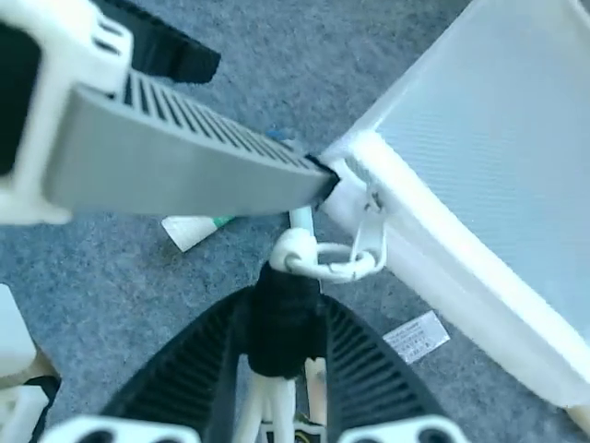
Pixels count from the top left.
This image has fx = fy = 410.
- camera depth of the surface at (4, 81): 6.4 centimetres
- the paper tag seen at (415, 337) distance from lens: 19.6 centimetres
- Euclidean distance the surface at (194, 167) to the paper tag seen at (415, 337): 14.9 centimetres
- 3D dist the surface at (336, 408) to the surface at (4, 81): 8.1 centimetres
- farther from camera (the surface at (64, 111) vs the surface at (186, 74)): the surface at (186, 74)
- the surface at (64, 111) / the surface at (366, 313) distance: 16.6 centimetres
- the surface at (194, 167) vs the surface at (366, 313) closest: the surface at (194, 167)
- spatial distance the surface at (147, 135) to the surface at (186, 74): 7.9 centimetres
